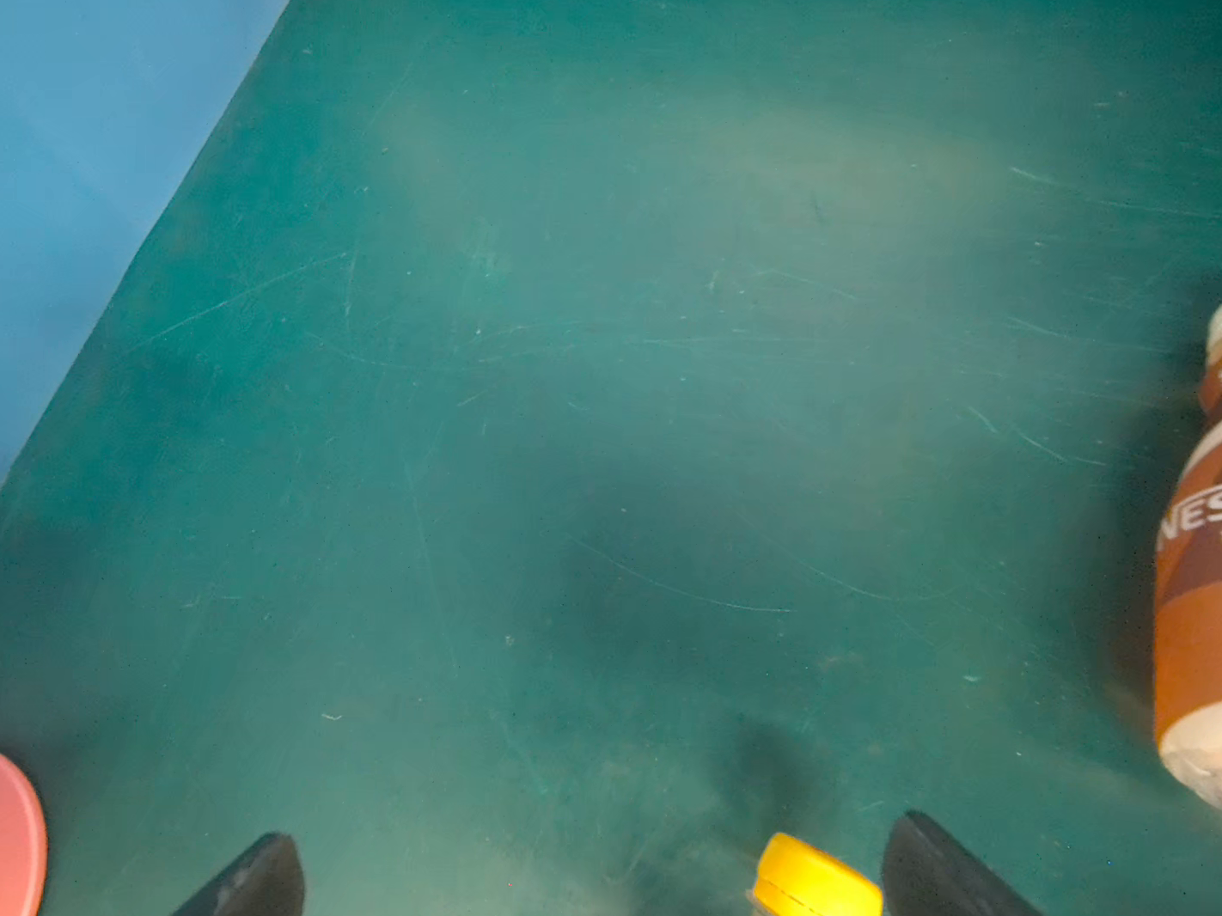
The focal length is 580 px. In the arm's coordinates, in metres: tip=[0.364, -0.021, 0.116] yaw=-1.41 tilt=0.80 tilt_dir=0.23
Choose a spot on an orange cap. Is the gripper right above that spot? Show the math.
Orange cap: pixel (815, 892)
Where the gripper would land: (599, 775)
Gap right in the image ≈ 0.053 m
Gap up in the image ≈ -0.022 m
Image right, in the arm's axes = (cos(yaw), sin(yaw)) = (cos(-1.41), sin(-1.41)) = (0.160, -0.987)
Image up, in the arm's axes = (-sin(yaw), cos(yaw)) = (0.987, 0.160)
Move = gap right × image right + gap up × image up = 0.053 × (0.160, -0.987) + (-0.022) × (0.987, 0.160) = (-0.013, -0.056) m
New position = tip + move = (0.364, -0.021) + (-0.013, -0.056) = (0.351, -0.077) m
Distance to move = √((-0.013)² + (-0.056)²) = 0.057 m
Lined up (within 0.02 m)? 0.057 ≥ 0.02, so no
